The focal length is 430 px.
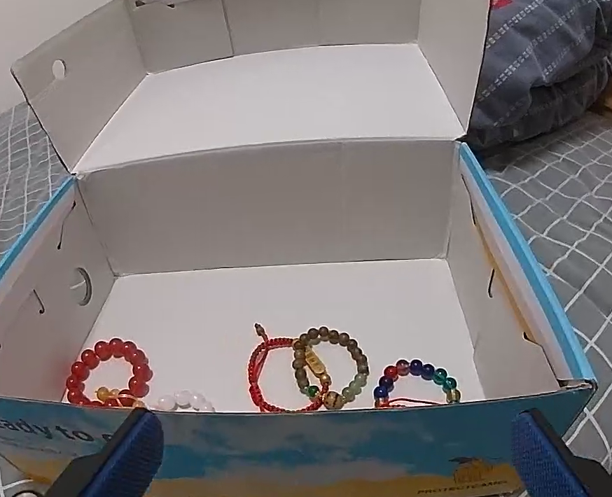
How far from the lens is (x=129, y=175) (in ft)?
1.117

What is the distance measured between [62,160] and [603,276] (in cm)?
50.3

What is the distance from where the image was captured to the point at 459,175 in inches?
12.44

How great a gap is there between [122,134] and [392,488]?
368 mm

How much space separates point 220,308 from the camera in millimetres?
355

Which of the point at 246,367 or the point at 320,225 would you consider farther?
the point at 320,225

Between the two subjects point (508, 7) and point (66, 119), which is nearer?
point (66, 119)

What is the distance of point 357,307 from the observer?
0.342 meters

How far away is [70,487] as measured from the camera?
68 mm

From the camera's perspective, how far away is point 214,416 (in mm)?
154

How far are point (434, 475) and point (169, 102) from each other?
0.402m

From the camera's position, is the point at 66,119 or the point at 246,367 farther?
the point at 66,119

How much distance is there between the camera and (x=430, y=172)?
0.330 meters

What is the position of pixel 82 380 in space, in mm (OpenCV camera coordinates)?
(-182, 100, 302)

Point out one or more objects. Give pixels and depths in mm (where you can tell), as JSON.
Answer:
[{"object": "open white cardboard box", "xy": [259, 204], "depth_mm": 356}, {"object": "multicoloured bead bracelet", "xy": [416, 380]}, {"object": "red cord bracelet", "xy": [263, 374]}, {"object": "olive bead bracelet", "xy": [330, 367]}, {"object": "red bead bracelet", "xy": [109, 370]}, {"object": "white bead bracelet", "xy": [183, 401]}]

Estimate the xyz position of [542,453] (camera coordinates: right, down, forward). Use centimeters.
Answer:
(5.6, 4.8, 8.3)

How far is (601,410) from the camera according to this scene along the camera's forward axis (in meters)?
0.245

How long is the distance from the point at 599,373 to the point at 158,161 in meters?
0.388
